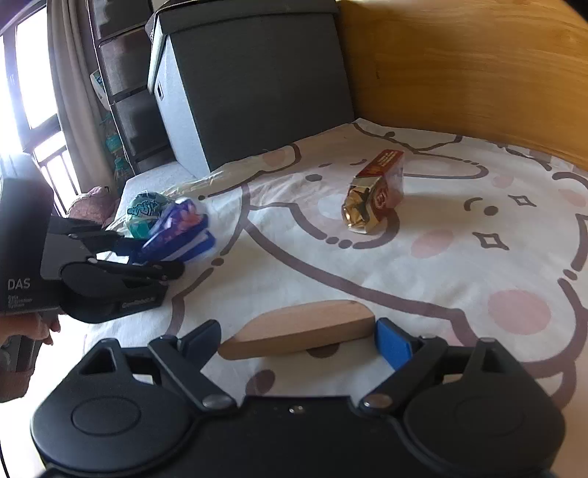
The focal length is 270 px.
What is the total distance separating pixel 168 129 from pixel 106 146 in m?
0.83

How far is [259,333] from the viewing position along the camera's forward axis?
127mm

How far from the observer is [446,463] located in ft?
0.11

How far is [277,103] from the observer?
0.45m

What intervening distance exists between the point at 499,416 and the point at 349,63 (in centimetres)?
64.8

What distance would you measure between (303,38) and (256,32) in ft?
0.33

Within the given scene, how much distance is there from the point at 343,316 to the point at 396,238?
0.12 m

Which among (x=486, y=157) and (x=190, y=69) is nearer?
(x=486, y=157)

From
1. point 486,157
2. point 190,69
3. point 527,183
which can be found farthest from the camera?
point 190,69

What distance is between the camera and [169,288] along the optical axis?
0.751 ft

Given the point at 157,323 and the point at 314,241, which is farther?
the point at 314,241

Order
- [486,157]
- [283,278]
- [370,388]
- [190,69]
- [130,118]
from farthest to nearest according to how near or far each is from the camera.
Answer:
[130,118] → [190,69] → [486,157] → [283,278] → [370,388]

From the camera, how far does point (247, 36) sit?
14.38 inches

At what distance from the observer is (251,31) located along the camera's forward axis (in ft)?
1.19

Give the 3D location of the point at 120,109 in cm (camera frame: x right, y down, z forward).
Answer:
(-74.2, -60.5, 82.6)

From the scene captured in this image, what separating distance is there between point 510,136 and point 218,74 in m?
0.49

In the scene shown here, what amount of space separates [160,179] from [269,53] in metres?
0.51

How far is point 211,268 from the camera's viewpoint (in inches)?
9.68

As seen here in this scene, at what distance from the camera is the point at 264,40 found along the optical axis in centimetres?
38.4

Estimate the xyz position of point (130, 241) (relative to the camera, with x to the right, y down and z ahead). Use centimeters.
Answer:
(-16.2, -1.4, 22.5)

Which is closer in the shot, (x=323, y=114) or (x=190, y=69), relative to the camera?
(x=190, y=69)

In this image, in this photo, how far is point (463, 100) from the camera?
341 mm

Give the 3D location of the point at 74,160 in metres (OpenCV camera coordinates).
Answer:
(-1.368, -0.581, 1.156)
